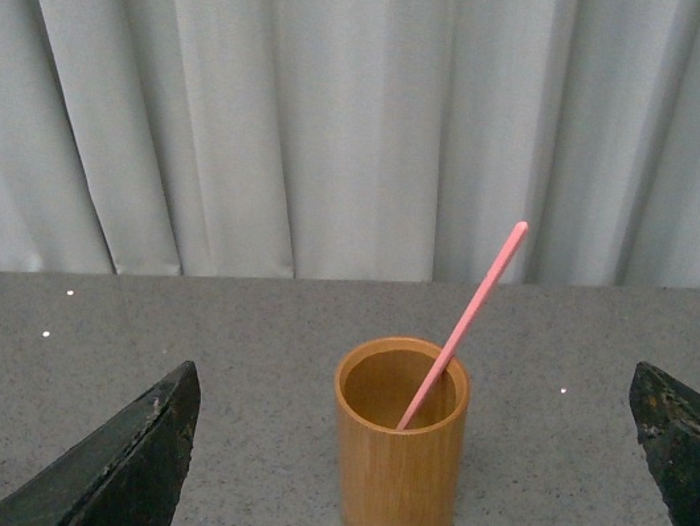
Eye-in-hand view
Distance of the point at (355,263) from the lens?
It's about 64.2 cm away.
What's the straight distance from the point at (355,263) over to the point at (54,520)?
About 58.1 cm apart.
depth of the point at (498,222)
Looks like 61.8 cm.
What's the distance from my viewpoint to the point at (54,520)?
Close to 6.3 cm.
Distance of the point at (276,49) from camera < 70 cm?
Yes
